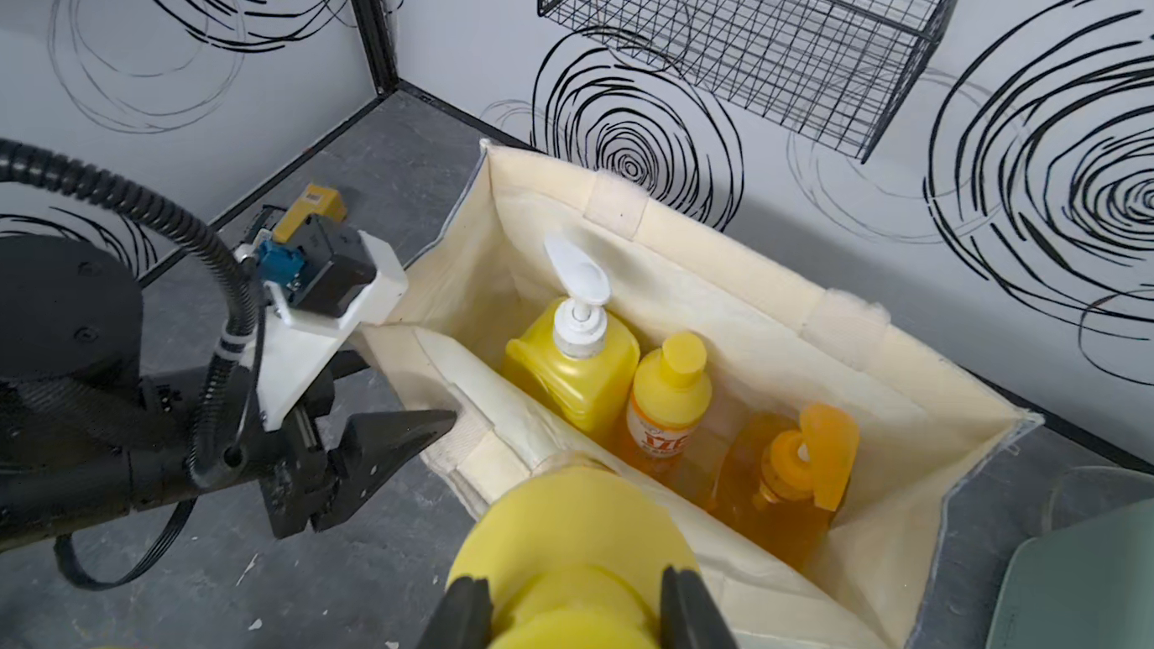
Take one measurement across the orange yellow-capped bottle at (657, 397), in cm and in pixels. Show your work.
True size ~ 5.0 cm
Edge pixels: (633, 385), (701, 419)
Size in pixels = sqrt((701 - 633)**2 + (419 - 385)**2) = 76 px
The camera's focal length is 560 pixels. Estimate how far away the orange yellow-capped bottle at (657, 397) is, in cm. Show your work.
Depth = focal length * true size / size in pixels = 560 * 5.0 / 76 = 36.8 cm
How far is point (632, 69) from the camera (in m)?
0.67
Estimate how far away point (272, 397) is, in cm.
25.5
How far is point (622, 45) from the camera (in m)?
0.66
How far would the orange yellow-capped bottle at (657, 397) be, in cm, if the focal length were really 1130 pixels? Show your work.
Depth = focal length * true size / size in pixels = 1130 * 5.0 / 76 = 74.3 cm
